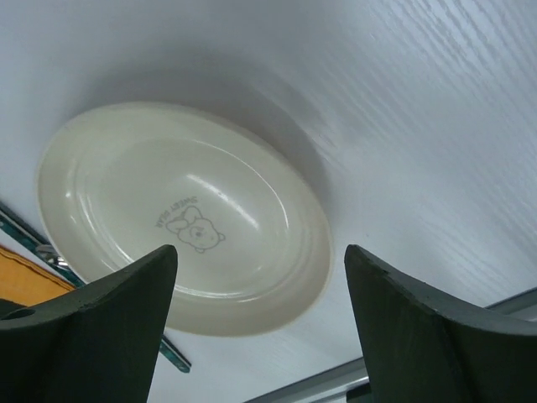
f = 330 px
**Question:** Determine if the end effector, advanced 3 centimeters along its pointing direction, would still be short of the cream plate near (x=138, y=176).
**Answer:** yes

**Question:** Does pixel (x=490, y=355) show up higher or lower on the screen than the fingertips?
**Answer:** lower

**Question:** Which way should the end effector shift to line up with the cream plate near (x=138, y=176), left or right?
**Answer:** left

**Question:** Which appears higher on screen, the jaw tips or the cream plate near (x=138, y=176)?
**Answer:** the cream plate near (x=138, y=176)

